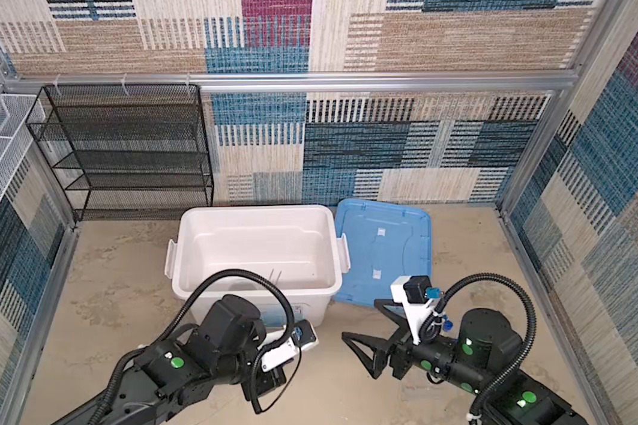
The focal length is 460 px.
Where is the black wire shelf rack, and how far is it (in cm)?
(111, 149), 111.7 cm
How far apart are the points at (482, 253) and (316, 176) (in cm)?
46.3
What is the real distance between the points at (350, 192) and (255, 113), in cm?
35.4
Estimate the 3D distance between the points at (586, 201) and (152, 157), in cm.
99.4
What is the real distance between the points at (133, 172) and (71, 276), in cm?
30.3
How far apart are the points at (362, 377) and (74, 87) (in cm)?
84.2
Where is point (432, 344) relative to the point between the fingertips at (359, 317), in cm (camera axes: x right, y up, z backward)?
8.5, -2.5, 8.9
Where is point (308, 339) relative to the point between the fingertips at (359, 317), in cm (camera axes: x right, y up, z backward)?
-8.7, -1.8, 8.9
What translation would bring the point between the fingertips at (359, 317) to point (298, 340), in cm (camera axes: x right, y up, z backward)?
-10.2, -1.9, 8.8
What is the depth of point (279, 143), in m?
1.128
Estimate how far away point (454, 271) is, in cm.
111.4
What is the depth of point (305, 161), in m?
1.175
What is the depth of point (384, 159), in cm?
118.2
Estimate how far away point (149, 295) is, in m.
1.056
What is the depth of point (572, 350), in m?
1.019
